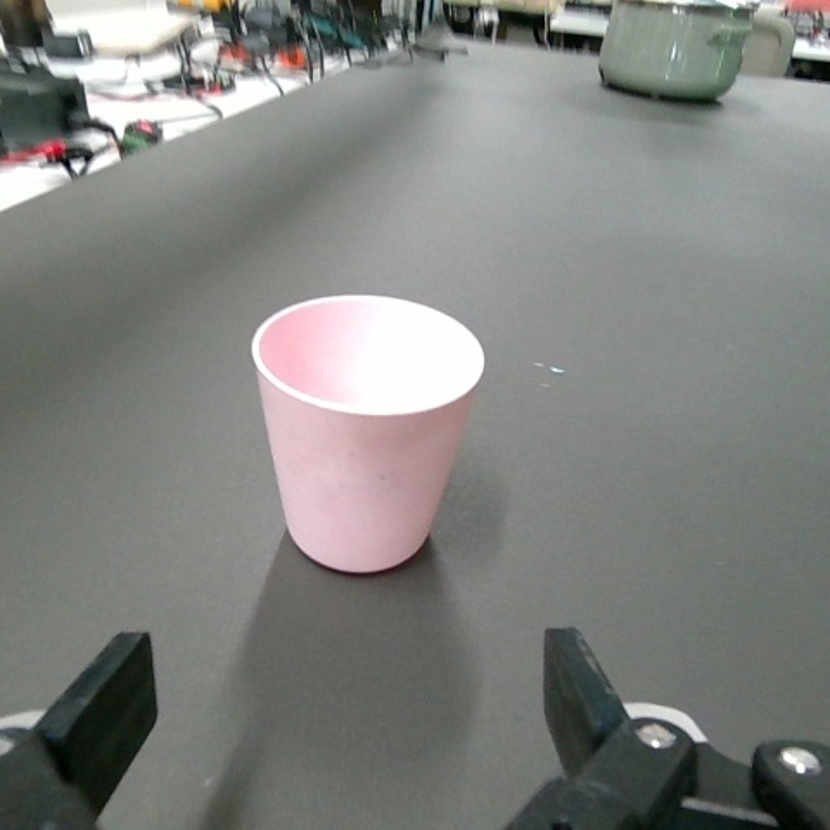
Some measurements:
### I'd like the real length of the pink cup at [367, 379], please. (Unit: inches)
3.9 inches

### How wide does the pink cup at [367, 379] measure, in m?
0.066 meters

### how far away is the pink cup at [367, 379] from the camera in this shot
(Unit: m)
0.265 meters

